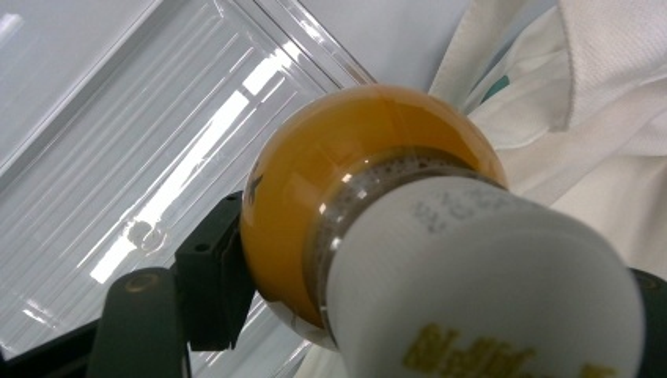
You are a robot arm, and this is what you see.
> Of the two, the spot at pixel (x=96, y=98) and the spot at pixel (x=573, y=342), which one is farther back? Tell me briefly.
The spot at pixel (x=96, y=98).
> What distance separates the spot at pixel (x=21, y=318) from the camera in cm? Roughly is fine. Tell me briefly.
19 centimetres, roughly.
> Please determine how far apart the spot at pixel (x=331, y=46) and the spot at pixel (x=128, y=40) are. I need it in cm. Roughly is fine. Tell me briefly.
Somewhere around 10 centimetres.
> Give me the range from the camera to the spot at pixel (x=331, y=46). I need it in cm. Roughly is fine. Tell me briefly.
Maybe 19 centimetres.
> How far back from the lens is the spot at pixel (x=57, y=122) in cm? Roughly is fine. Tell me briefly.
Approximately 17 centimetres.
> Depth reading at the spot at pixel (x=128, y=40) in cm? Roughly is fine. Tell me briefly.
Looks like 17 centimetres.
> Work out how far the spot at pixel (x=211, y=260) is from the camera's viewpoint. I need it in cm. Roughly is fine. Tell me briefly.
Looks like 8 centimetres.
